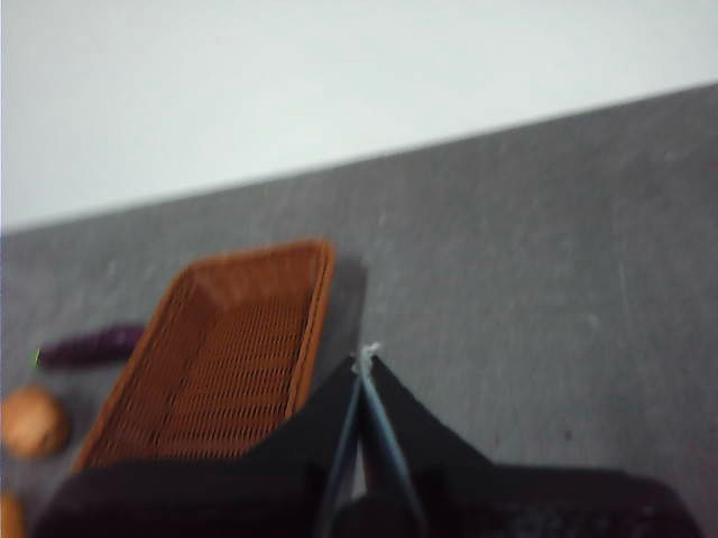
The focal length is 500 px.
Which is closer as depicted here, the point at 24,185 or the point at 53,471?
the point at 53,471

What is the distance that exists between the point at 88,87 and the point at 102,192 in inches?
7.67

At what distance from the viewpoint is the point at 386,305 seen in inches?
21.33

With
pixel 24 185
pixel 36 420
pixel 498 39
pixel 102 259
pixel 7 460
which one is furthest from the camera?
pixel 24 185

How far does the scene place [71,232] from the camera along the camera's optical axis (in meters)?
0.888

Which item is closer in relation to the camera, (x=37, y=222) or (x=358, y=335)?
(x=358, y=335)

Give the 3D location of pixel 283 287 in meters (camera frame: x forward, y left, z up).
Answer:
(0.584, 0.098, -0.023)

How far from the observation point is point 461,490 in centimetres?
5.4

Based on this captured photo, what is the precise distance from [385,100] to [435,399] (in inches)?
19.08

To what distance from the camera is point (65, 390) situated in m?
0.574

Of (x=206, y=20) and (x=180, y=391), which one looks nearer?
(x=180, y=391)

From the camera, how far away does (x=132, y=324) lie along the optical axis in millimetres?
581

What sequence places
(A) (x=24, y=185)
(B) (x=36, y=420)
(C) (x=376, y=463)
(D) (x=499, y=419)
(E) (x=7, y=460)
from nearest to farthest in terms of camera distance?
(C) (x=376, y=463) → (D) (x=499, y=419) → (B) (x=36, y=420) → (E) (x=7, y=460) → (A) (x=24, y=185)

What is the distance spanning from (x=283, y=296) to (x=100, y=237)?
0.443 metres

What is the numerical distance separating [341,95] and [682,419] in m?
0.597

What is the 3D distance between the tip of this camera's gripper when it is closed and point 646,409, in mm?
338

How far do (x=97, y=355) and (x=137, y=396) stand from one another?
13.5 cm

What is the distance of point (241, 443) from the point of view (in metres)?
0.447

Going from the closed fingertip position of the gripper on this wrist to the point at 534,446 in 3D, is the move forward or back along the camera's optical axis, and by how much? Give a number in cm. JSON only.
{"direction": "forward", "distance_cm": 25.3}

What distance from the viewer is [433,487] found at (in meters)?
0.063

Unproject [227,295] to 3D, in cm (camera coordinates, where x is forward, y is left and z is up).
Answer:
(59.8, 16.6, -3.3)

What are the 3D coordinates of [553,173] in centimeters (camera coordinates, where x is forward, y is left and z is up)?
(64.2, -23.5, 11.9)

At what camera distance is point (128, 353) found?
56.5 centimetres

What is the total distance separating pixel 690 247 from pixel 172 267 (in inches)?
24.77

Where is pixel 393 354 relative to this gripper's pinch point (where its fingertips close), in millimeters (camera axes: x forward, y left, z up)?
(353, -24, -59)

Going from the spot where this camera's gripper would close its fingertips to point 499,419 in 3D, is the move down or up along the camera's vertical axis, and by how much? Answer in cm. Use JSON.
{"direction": "down", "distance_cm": 9.8}

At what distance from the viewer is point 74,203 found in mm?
929
